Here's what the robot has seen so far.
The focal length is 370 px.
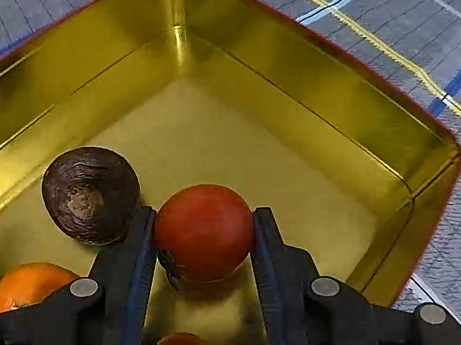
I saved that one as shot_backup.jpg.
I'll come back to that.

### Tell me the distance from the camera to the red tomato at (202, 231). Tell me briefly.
The depth of the red tomato at (202, 231) is 10.0 cm.

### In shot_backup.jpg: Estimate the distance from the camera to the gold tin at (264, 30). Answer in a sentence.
The gold tin at (264, 30) appears at a camera distance of 17.4 cm.

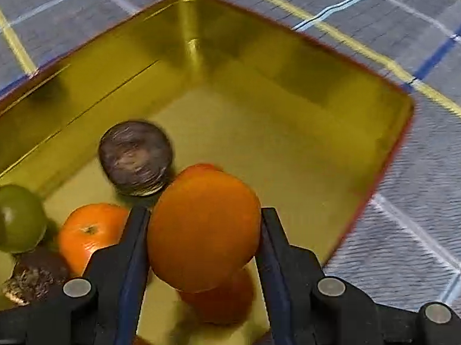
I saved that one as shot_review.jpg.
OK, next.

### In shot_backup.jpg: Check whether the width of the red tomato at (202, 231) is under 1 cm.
no

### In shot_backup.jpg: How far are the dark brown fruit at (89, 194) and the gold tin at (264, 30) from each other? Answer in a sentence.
A straight line from the dark brown fruit at (89, 194) to the gold tin at (264, 30) would be 11.1 cm long.

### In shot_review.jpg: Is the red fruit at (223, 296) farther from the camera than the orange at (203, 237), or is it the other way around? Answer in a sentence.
Of the red fruit at (223, 296) and the orange at (203, 237), the camera is farther from the red fruit.

